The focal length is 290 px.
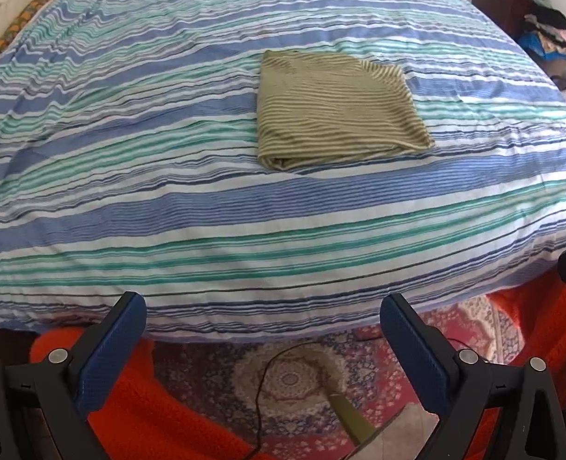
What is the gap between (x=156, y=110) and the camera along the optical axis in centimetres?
44.0

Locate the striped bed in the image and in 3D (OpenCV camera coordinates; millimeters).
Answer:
(171, 231), at (-133, 3, 326)

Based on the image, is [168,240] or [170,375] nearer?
[168,240]

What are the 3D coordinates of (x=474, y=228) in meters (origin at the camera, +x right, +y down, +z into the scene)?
(0.240, 0.002, 0.300)

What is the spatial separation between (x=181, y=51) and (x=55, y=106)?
1.093 feet

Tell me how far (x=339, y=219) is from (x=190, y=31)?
619 millimetres

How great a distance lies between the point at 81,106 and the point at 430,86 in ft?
2.329

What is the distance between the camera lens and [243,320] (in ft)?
1.007

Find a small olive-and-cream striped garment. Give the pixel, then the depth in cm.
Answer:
(335, 107), 38.4 cm

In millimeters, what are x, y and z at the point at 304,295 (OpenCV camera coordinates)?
(23, 69, 298)

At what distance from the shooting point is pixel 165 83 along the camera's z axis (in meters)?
0.475

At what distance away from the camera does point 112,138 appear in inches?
16.44

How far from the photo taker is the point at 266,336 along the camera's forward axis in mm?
323

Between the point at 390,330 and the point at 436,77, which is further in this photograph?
the point at 436,77

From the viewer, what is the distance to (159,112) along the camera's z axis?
17.18 inches

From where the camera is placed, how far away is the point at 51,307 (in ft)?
0.976

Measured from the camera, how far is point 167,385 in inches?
26.07

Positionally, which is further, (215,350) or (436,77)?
(215,350)

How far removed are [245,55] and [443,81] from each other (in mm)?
395
